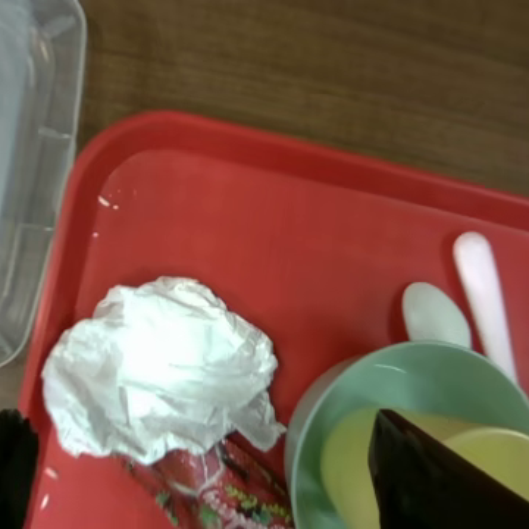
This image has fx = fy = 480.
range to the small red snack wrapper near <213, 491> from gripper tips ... 6 in
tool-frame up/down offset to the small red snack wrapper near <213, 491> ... 5 in down
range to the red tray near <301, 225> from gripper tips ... 7 in
